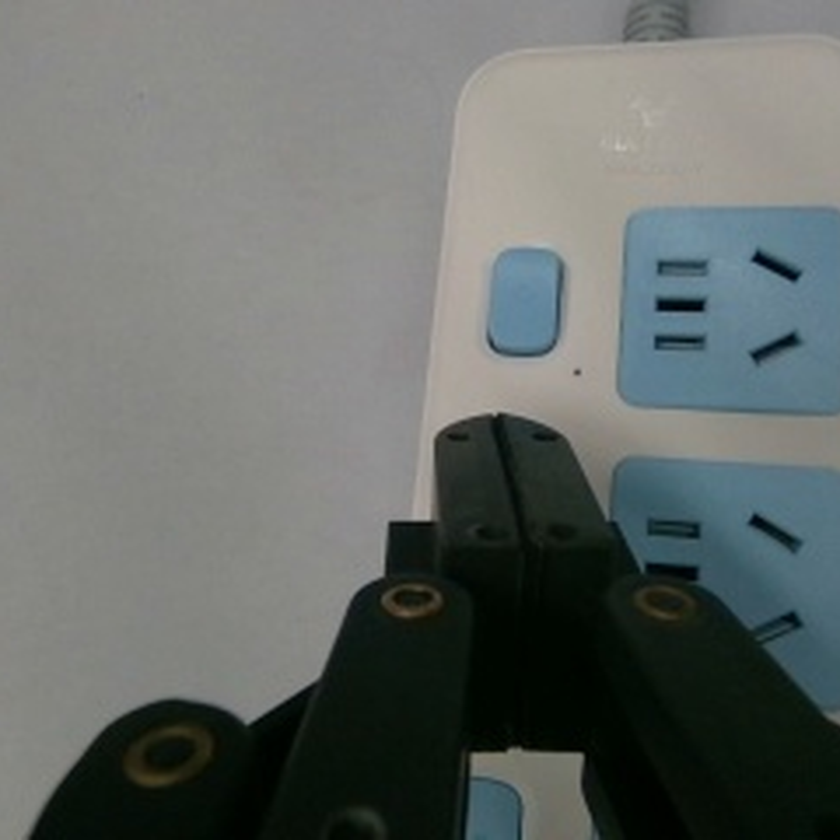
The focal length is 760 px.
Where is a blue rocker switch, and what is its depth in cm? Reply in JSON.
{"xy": [526, 302], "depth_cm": 12.6}
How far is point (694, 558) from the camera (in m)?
0.11
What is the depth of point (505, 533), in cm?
7.5
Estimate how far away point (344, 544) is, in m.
0.15
